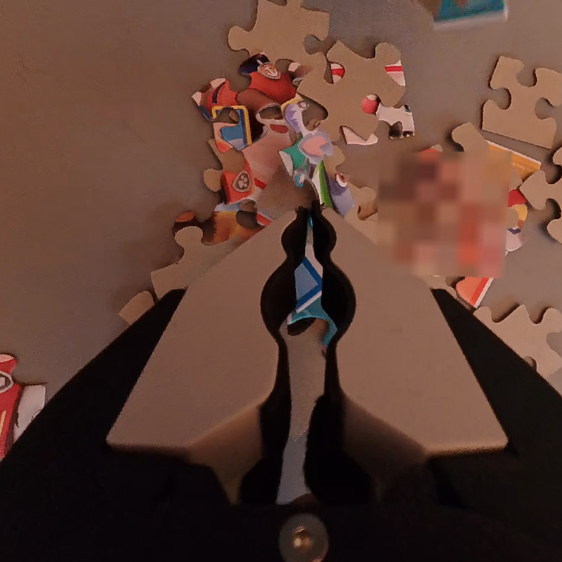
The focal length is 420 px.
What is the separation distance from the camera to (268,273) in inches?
3.95

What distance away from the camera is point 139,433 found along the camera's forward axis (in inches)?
2.71

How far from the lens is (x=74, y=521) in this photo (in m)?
0.059

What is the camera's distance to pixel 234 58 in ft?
0.612

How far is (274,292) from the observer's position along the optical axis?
99 mm

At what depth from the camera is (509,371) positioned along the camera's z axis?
74 millimetres

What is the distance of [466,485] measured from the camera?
6.0 cm

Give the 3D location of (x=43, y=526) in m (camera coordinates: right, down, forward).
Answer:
(-0.030, 0.031, 0.059)

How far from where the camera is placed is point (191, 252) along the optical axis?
17.9cm

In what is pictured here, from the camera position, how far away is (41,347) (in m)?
0.179
